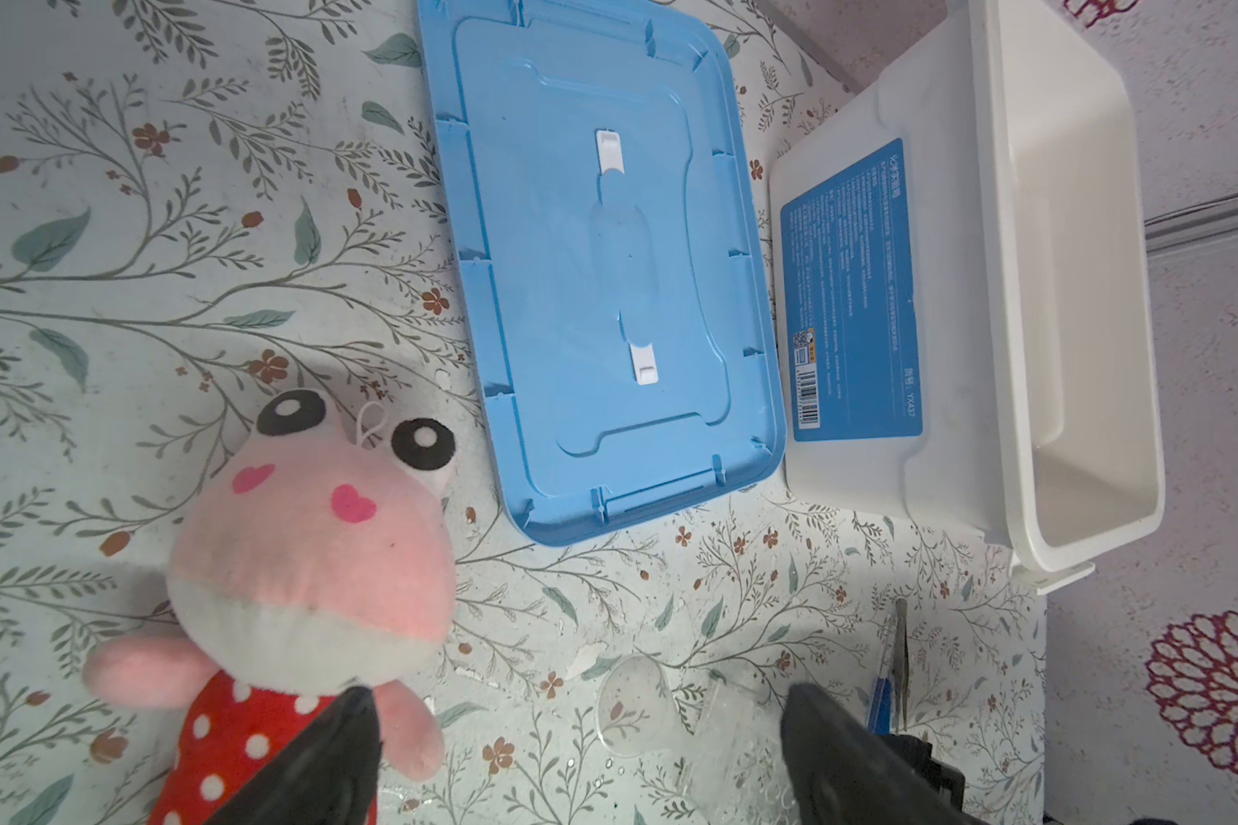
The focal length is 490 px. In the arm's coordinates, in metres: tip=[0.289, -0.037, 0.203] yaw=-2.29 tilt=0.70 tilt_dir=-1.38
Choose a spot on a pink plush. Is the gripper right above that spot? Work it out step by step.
Pink plush: pixel (311, 567)
Where the gripper would land: (444, 585)
Offset right in the picture ≈ -0.049 m
Offset up in the picture ≈ 0.013 m
Picture right, in the arm's axes = (cos(yaw), sin(yaw)) = (cos(-2.29), sin(-2.29)) = (-0.659, -0.752)
Picture up, in the arm's axes = (-sin(yaw), cos(yaw)) = (0.752, -0.659)
Move = offset right × picture right + offset up × picture up = -0.049 × (-0.659, -0.752) + 0.013 × (0.752, -0.659) = (0.042, 0.028) m
New position = tip + move = (0.289, -0.037) + (0.042, 0.028) = (0.331, -0.009) m
Distance to move = √(0.042² + 0.028²) = 0.050 m
Lined up (within 0.02 m)? 0.050 ≥ 0.02, so no
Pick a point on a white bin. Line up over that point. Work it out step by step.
White bin: pixel (1017, 415)
Where the gripper would land: (444, 585)
Offset right in the picture ≈ 0.274 m
Offset up in the picture ≈ 0.071 m
Picture right, in the arm's axes = (cos(yaw), sin(yaw)) = (cos(-2.29), sin(-2.29)) = (-0.659, -0.752)
Picture up, in the arm's axes = (-sin(yaw), cos(yaw)) = (0.752, -0.659)
Move = offset right × picture right + offset up × picture up = 0.274 × (-0.659, -0.752) + 0.071 × (0.752, -0.659) = (-0.127, -0.253) m
New position = tip + move = (0.289, -0.037) + (-0.127, -0.253) = (0.162, -0.290) m
Distance to move = √((-0.127)² + (-0.253)²) = 0.283 m
Already lined up (within 0.02 m)? 0.283 ≥ 0.02, so no
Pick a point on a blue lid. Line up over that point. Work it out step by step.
Blue lid: pixel (583, 98)
Where the gripper would land: (444, 585)
Offset right in the picture ≈ 0.102 m
Offset up in the picture ≈ 0.281 m
Picture right, in the arm's axes = (cos(yaw), sin(yaw)) = (cos(-2.29), sin(-2.29)) = (-0.659, -0.752)
Picture up, in the arm's axes = (-sin(yaw), cos(yaw)) = (0.752, -0.659)
Move = offset right × picture right + offset up × picture up = 0.102 × (-0.659, -0.752) + 0.281 × (0.752, -0.659) = (0.144, -0.262) m
New position = tip + move = (0.289, -0.037) + (0.144, -0.262) = (0.433, -0.299) m
Distance to move = √(0.144² + (-0.262)²) = 0.299 m
Already lined up (within 0.02 m)? 0.299 ≥ 0.02, so no
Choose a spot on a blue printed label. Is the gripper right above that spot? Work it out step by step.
Blue printed label: pixel (851, 317)
Where the gripper would land: (444, 585)
Offset right in the picture ≈ 0.284 m
Offset up in the picture ≈ 0.146 m
Picture right, in the arm's axes = (cos(yaw), sin(yaw)) = (cos(-2.29), sin(-2.29)) = (-0.659, -0.752)
Picture up, in the arm's axes = (-sin(yaw), cos(yaw)) = (0.752, -0.659)
Move = offset right × picture right + offset up × picture up = 0.284 × (-0.659, -0.752) + 0.146 × (0.752, -0.659) = (-0.077, -0.310) m
New position = tip + move = (0.289, -0.037) + (-0.077, -0.310) = (0.212, -0.347) m
Distance to move = √((-0.077)² + (-0.310)²) = 0.319 m
Lined up (within 0.02 m)? 0.319 ≥ 0.02, so no
